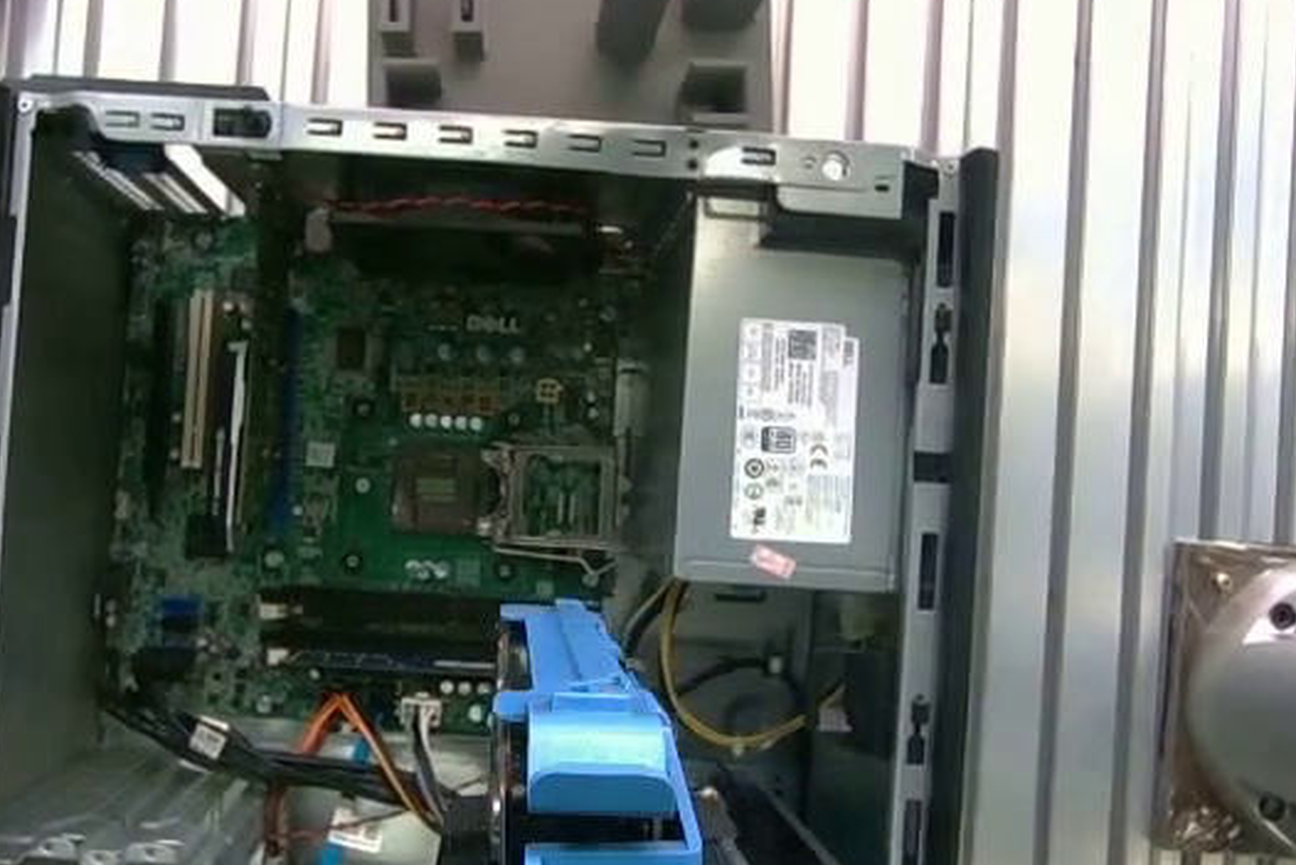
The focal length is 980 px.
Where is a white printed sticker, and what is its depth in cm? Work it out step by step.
Location: (797, 363)
Edges: (790, 540), (800, 323)
Size in the image = sqrt((800 - 790)^2 + (540 - 323)^2) = 217 px
Actual size ≈ 7.7 cm
Depth = focal length * actual size / size in the image = 980 * 7.7 / 217 = 34.8 cm
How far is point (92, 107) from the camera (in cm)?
32.7
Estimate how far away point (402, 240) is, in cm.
37.7
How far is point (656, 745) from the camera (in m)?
0.12
